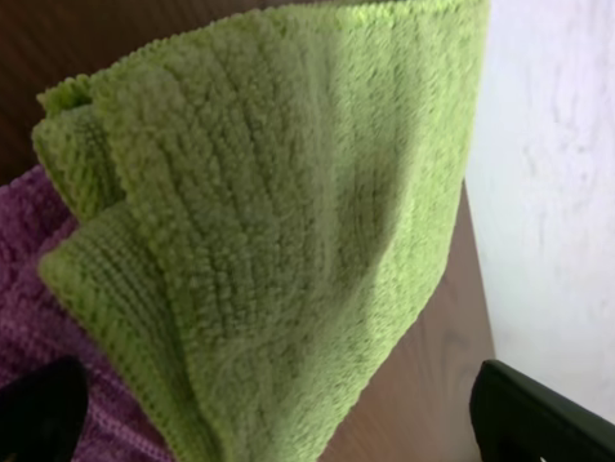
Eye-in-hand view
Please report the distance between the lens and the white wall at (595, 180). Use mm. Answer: 361
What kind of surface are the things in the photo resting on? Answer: A plain brown surface
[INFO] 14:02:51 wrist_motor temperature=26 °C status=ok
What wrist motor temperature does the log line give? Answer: 26 °C
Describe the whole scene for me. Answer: A folded, light green, ribbed cloth fills the middle of the view, with a purple cloth partly under it at the lower left. They are on a brown surface, and there is a plain whitish area at the right. Two dark gripper tips show at the lower left and lower right edges.
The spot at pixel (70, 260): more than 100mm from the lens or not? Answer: No
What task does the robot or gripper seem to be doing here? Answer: It seems to be handling or folding cloths.
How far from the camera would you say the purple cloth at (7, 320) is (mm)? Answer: 87
